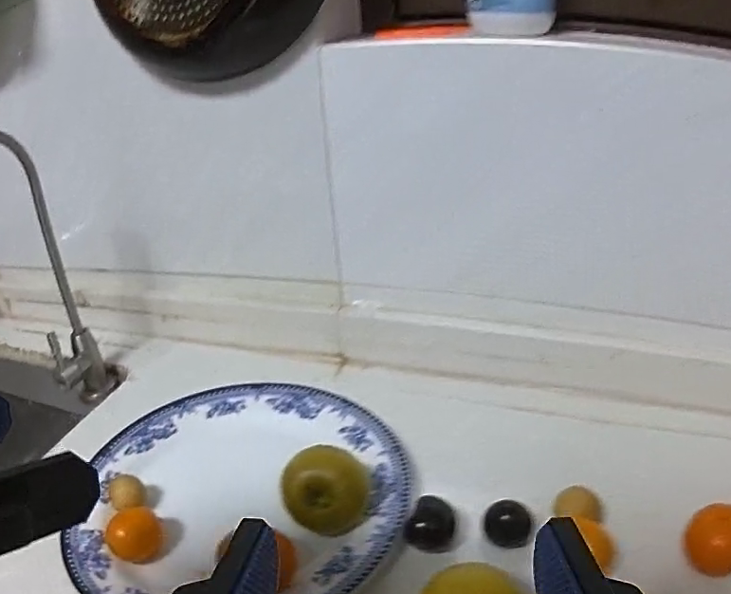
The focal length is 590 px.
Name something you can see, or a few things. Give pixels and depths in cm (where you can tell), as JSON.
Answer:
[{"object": "green apple", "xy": [324, 490], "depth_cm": 29.5}, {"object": "small tan fruit", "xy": [575, 504]}, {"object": "blue-and-white plate", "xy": [209, 404], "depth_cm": 41.8}]

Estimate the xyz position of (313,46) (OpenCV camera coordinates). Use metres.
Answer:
(-0.039, -0.179, 0.388)

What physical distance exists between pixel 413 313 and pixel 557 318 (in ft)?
0.36

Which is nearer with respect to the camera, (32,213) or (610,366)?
(610,366)

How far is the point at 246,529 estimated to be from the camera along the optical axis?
0.352 ft

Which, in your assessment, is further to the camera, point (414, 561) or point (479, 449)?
point (479, 449)

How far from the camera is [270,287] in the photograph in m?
0.49

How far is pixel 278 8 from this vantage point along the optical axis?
35.5 centimetres

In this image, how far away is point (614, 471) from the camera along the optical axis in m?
0.33

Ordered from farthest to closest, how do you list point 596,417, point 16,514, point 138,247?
point 138,247, point 596,417, point 16,514

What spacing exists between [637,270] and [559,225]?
63mm

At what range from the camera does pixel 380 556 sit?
0.28 m

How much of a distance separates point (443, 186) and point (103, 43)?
0.33 metres

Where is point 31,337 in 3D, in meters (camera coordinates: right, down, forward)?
(-0.384, 0.035, 0.594)

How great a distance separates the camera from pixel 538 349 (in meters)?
0.41

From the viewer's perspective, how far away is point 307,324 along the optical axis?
480mm

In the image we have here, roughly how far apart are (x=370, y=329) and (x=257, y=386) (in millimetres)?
98

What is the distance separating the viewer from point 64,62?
1.545 feet
